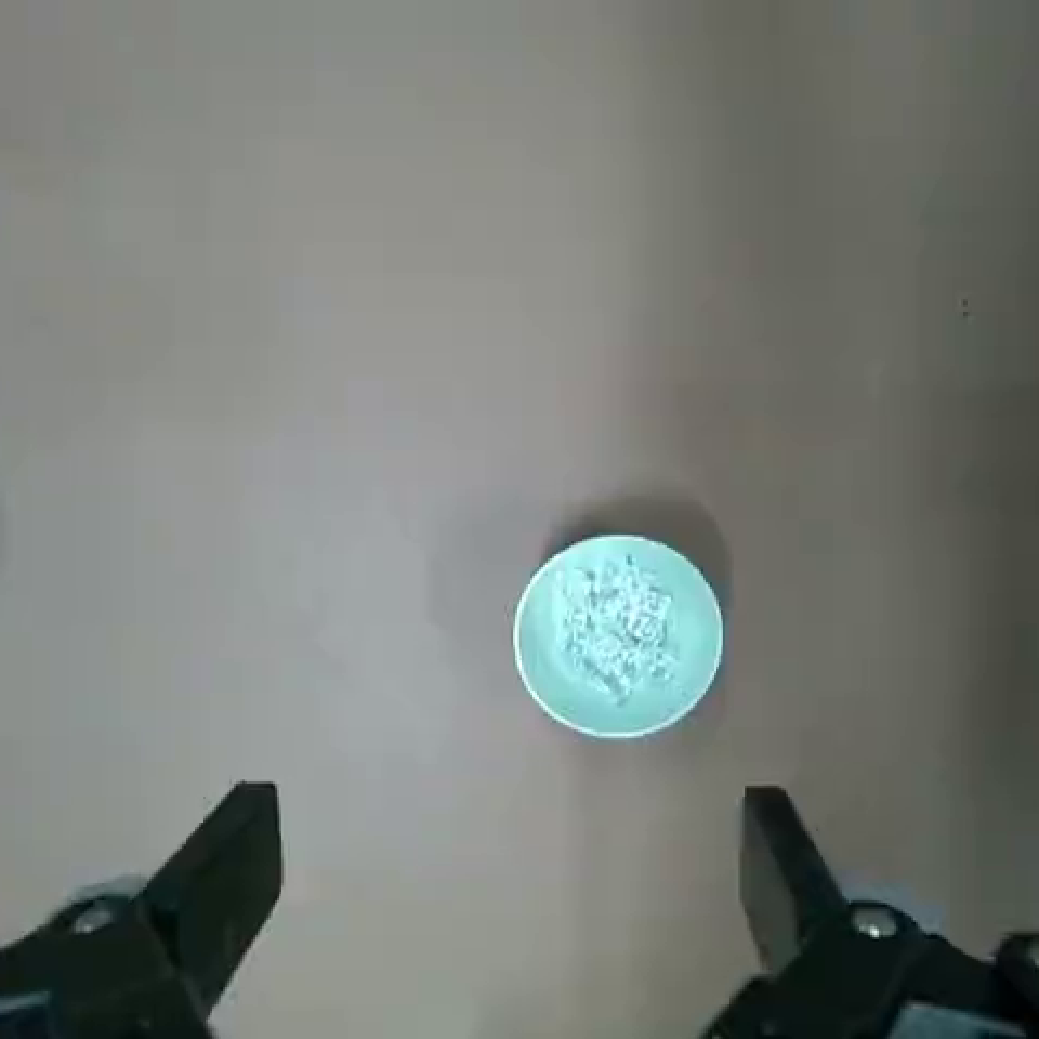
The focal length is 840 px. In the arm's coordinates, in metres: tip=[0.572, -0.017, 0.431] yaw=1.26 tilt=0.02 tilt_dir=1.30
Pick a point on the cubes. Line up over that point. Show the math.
Cubes: at (620, 626)
Spot straight below the gripper: (546, 526)
Gap right in the picture ≈ 0.050 m
Gap up in the picture ≈ -0.067 m
Picture right, in the arm's axes = (cos(yaw), sin(yaw)) = (cos(1.26), sin(1.26)) = (0.306, 0.952)
Picture up, in the arm's axes = (-sin(yaw), cos(yaw)) = (-0.952, 0.306)
Move = gap right * picture right + gap up * picture up = 0.050 * (0.306, 0.952) + (-0.067) * (-0.952, 0.306) = (0.079, 0.027) m
New position = tip + move = (0.572, -0.017) + (0.079, 0.027) = (0.651, 0.010) m
Length of the move = sqrt(0.079^2 + 0.027^2) = 0.083 m
Lined up before the move (within 0.02 m)? 0.083 >= 0.02, so no
